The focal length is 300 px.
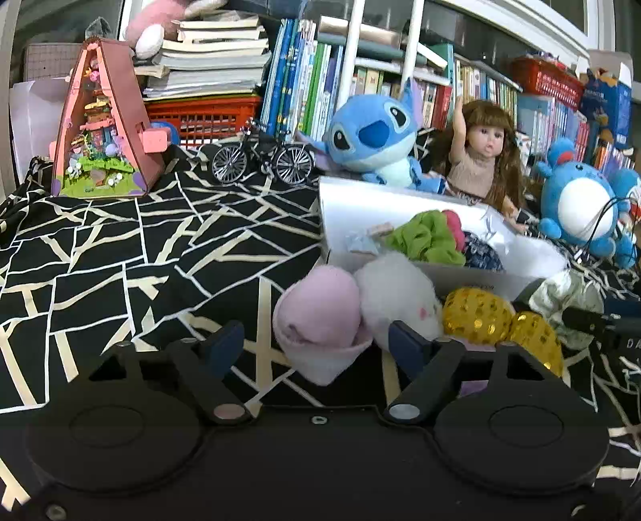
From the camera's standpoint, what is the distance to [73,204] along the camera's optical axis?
1.045 ft

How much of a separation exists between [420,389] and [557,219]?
2.032ft

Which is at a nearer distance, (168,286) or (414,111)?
(168,286)

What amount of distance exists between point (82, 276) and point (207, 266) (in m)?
0.12

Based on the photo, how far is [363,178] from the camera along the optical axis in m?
0.47

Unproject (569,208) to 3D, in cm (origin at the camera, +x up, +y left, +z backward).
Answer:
(8.8, -50.0, -43.4)

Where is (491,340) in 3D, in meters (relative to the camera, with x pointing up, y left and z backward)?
(-0.060, -0.118, -0.174)

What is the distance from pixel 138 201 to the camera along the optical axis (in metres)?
0.35

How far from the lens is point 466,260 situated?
279 mm

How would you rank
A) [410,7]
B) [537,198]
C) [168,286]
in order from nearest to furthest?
[168,286] < [537,198] < [410,7]

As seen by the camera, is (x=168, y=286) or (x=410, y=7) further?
(x=410, y=7)

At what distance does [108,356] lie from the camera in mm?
73

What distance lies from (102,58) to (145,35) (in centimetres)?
13.6

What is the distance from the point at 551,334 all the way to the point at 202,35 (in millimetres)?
620

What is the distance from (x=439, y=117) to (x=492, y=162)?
0.466ft

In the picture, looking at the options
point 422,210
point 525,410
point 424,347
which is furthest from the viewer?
point 422,210

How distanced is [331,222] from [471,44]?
790 millimetres

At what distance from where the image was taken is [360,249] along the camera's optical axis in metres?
0.29

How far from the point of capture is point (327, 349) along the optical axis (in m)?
0.16

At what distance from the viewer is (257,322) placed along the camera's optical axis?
7.99 inches

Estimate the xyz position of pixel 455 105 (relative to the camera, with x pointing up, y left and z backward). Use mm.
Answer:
(257, -239, -438)

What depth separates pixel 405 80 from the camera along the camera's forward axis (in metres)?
0.46

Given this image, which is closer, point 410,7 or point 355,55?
point 355,55
